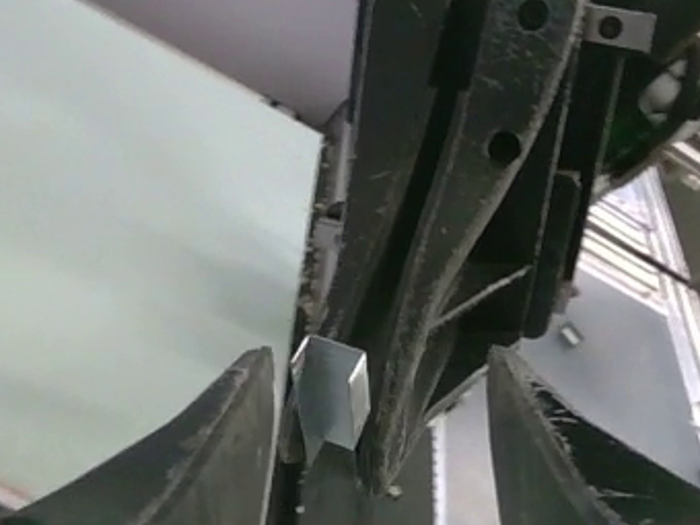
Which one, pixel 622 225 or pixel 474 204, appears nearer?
pixel 474 204

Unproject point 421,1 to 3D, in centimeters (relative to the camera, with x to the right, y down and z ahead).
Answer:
(1.8, -6.5, 19.5)

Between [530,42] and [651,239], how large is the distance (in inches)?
39.29

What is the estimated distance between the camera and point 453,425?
2.230 feet

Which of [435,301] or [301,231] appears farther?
[301,231]

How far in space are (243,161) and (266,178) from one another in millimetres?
24

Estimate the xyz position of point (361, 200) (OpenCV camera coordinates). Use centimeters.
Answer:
(0.3, -1.5, 18.9)

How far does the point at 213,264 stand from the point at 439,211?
1.506ft

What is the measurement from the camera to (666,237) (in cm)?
113.6

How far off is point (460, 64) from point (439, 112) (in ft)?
0.043

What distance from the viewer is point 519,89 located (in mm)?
186

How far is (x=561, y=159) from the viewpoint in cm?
22.9

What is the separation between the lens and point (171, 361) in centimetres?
56.8

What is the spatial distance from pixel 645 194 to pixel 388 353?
1097 millimetres

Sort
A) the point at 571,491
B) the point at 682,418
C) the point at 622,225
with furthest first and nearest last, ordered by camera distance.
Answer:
the point at 622,225
the point at 682,418
the point at 571,491

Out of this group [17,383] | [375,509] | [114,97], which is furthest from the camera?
[114,97]

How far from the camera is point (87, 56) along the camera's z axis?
659 millimetres

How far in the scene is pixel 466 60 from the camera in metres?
0.196

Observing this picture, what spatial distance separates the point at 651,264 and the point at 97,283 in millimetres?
767

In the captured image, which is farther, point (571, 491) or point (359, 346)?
point (359, 346)

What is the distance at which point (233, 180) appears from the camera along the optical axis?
68.5 cm

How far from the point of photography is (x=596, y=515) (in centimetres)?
8.2

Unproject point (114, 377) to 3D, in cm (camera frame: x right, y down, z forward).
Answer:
(-15.2, 7.3, 53.9)
